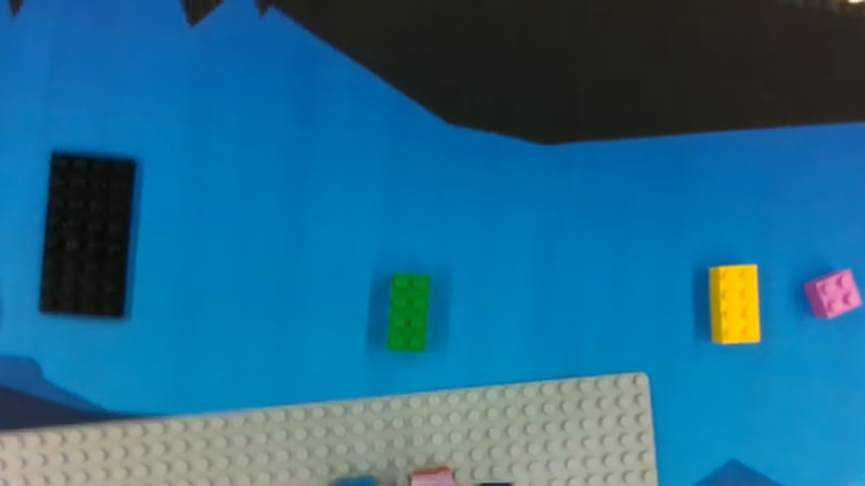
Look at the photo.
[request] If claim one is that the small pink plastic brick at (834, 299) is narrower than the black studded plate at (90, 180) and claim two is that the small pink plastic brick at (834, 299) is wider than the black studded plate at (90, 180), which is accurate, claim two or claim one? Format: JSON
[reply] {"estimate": "claim one"}
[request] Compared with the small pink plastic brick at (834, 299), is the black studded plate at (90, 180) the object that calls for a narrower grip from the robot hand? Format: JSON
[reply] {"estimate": "no"}
